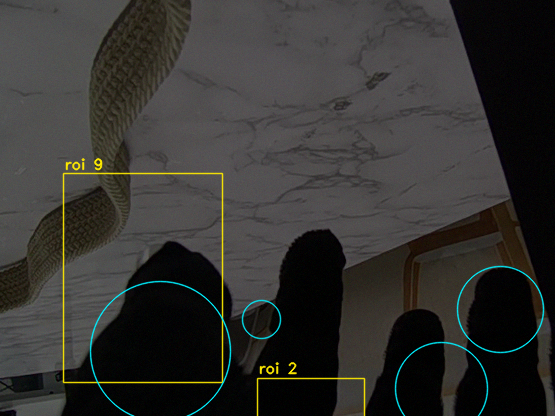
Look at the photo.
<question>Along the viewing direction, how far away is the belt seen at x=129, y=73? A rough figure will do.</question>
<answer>194 millimeters</answer>
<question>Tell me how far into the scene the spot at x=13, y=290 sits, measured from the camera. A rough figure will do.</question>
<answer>410 millimeters</answer>
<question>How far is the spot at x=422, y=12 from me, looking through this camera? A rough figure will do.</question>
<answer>196 millimeters</answer>
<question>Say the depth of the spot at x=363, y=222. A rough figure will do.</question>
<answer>452 millimeters</answer>
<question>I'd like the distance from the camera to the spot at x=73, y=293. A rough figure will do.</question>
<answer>511 millimeters</answer>
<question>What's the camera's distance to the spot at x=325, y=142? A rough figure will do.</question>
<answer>290 millimeters</answer>
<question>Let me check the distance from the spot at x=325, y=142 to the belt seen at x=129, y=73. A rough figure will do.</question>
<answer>125 millimeters</answer>
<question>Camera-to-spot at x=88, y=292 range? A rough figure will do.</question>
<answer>515 millimeters</answer>
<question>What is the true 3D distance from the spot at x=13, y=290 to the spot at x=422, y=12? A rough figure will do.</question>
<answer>358 millimeters</answer>
